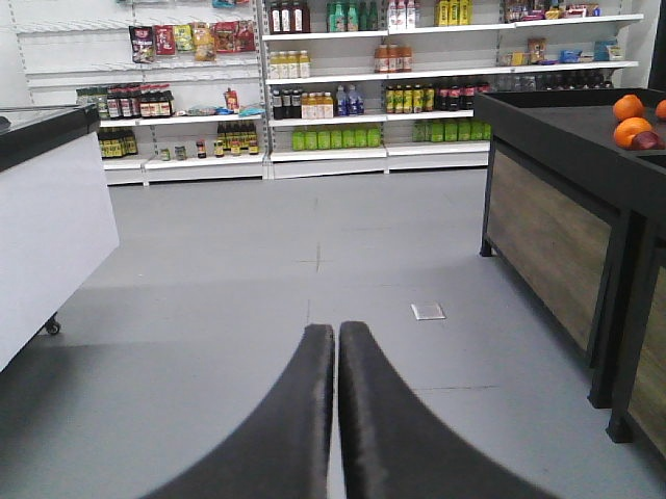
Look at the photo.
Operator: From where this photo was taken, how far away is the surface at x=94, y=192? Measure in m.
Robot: around 1.72 m
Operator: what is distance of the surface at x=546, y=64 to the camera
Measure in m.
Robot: around 3.80 m
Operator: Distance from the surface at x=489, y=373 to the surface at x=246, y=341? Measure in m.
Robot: around 0.84 m
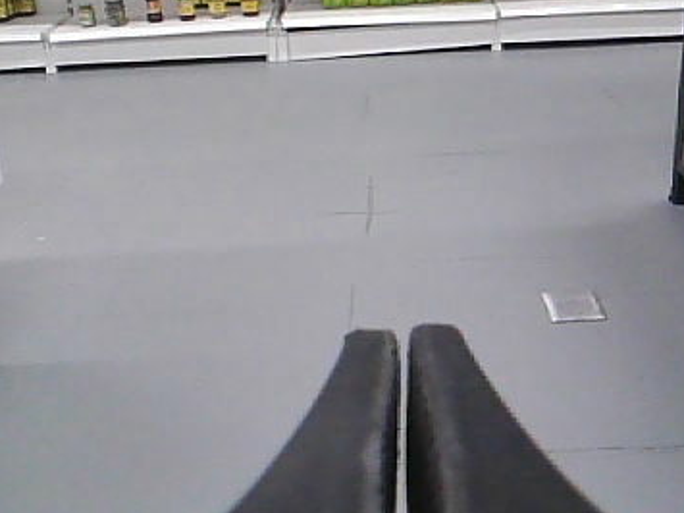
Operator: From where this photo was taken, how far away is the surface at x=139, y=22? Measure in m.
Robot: around 3.97 m
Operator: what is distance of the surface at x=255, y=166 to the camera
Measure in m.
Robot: around 2.84 m
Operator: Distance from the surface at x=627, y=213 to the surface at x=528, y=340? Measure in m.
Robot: around 0.66 m
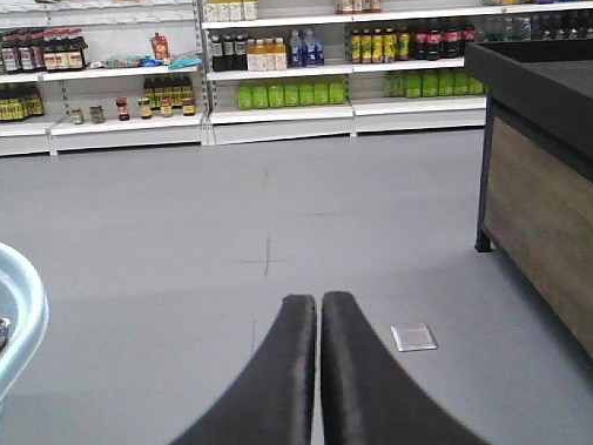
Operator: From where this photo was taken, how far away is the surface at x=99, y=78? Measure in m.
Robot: around 3.70 m
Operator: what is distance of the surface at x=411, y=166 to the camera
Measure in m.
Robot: around 3.04 m
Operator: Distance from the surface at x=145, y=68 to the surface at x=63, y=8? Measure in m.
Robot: around 0.67 m
